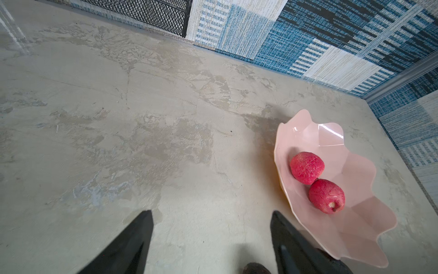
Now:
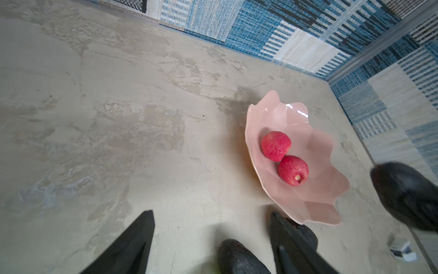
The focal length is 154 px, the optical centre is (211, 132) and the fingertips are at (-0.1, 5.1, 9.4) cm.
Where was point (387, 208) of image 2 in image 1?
out of view
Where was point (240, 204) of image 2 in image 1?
[265, 225]
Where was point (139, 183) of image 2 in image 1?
[170, 192]
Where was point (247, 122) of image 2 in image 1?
[277, 140]
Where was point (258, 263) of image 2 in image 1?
out of view
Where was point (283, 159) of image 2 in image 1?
[314, 182]
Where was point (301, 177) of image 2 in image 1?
[336, 205]
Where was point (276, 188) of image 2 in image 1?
[307, 213]
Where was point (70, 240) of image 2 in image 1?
[109, 239]
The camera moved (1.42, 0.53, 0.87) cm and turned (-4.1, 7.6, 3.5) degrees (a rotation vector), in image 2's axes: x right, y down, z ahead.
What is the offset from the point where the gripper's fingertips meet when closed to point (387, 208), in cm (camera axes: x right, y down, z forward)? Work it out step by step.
Match in image 1: out of view, so can't triangulate
Depth by eye ~ 19.6 cm
Right of the camera ~ 22.6 cm
Down from the camera ~ 9.1 cm
From the fingertips = (right, down, depth) - fingertips = (22.6, 9.1, 19.6) - (-0.1, 5.1, 9.4) = (22.7, 4.0, 10.2) cm
Would the fingertips close on that exact spot? no
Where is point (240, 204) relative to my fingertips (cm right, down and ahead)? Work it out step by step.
Match in image 1: (265, 225)
Lens distortion: small
With the camera's turn undone = (265, 225) rotated by (4.1, -7.6, -3.5) degrees = (246, 205)
Disparity in x = 246 - 240 = 6 px, too small to triangulate
Depth by eye ~ 27.1 cm
Right of the camera ~ 5.1 cm
Down from the camera ~ 11.8 cm
From the fingertips = (right, down, depth) - fingertips = (5.1, 11.8, 27.1) - (-0.1, 5.1, 9.4) = (5.2, 6.7, 17.7) cm
Would the fingertips close on that exact spot? no
